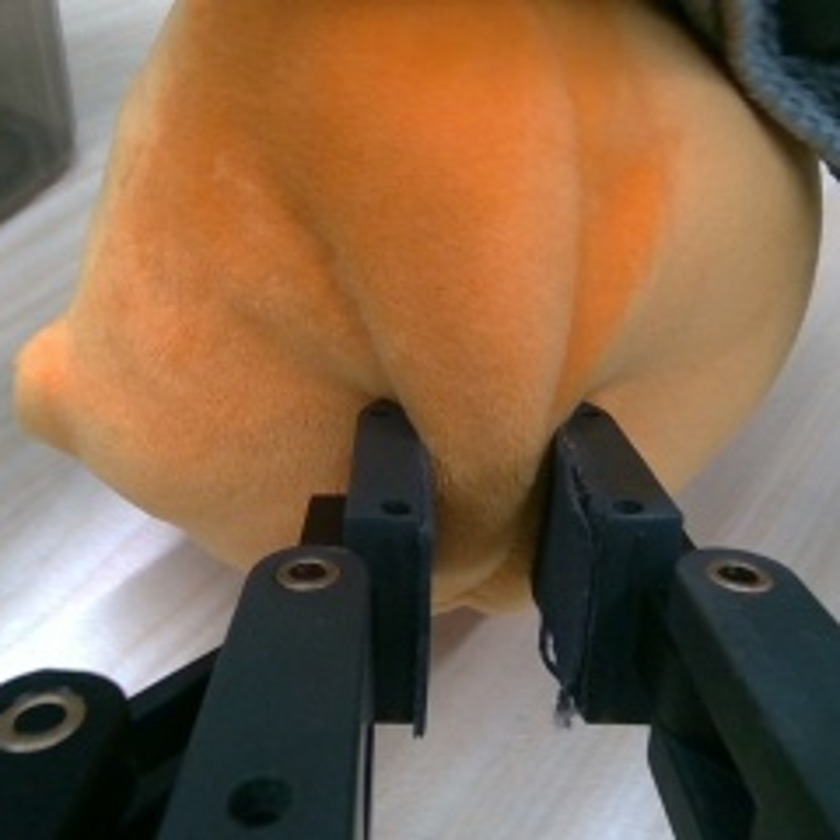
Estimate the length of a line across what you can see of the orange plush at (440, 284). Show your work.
Actual size ~ 10.3 cm
Endpoints: (117, 151), (748, 411)
Size in the image = sqrt((748 - 117)**2 + (411 - 151)**2) = 682 px
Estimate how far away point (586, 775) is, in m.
0.147
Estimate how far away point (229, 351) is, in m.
0.096
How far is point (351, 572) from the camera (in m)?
0.070
